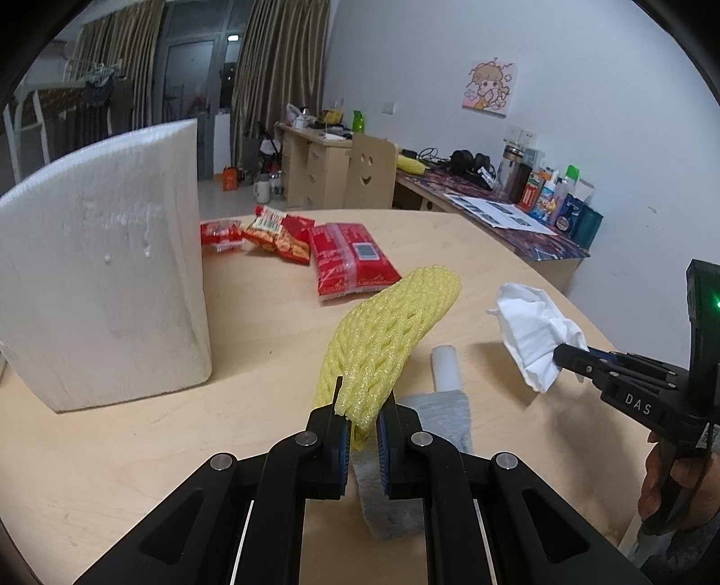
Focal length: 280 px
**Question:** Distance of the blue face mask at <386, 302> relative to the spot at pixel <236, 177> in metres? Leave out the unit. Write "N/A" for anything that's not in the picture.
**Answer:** N/A

**Question:** Locate the red wipes pack with one point. Write "N/A" for anything that's not in the picture.
**Answer:** <351, 258>

